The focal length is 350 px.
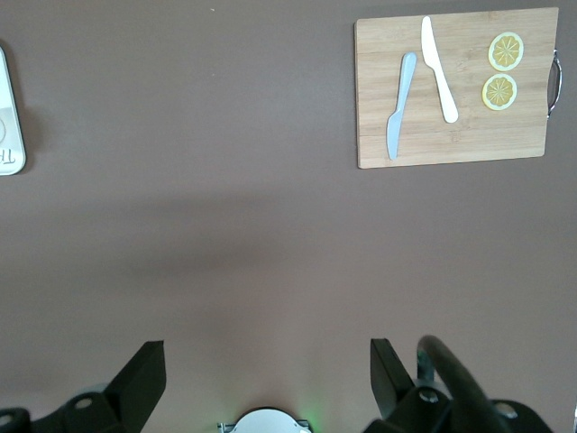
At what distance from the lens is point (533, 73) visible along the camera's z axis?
593mm

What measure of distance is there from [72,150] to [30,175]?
8.9 cm

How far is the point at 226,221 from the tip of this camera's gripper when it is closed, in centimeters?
48.3

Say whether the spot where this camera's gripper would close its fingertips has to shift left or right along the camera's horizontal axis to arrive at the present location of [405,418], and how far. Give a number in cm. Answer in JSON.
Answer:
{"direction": "right", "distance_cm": 4.2}

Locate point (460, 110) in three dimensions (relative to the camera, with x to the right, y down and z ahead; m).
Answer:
(0.293, -0.185, 0.598)

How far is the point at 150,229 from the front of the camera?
630mm

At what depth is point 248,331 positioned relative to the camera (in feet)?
2.229

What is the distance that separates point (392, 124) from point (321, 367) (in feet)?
1.597

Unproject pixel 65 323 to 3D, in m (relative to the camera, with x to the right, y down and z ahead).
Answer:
(-0.431, 0.202, 0.662)

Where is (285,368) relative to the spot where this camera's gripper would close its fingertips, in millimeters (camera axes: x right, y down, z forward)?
(0, 243, 536)

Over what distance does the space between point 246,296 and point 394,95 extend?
44.7 centimetres

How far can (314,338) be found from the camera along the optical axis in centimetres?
68.8

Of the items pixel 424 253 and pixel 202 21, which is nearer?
pixel 202 21

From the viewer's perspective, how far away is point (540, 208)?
64.9 centimetres

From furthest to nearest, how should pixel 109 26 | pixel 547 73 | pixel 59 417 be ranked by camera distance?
pixel 547 73 → pixel 109 26 → pixel 59 417

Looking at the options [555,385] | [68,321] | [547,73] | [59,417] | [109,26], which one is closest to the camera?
[59,417]

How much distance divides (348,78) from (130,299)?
1.849ft

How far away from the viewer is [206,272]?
2.137ft

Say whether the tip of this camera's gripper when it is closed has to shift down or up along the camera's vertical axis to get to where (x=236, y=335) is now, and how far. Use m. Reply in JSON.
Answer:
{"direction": "down", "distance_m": 0.169}

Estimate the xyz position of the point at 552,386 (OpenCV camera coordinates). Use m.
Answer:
(0.554, 0.357, 0.732)

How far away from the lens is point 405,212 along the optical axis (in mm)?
640

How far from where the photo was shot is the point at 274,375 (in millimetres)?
702

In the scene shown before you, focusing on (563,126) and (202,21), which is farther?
(563,126)

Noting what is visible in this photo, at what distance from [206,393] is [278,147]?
51.2cm

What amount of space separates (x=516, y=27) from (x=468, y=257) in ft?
1.327

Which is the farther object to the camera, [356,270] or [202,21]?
[356,270]

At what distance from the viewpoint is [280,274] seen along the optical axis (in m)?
0.657
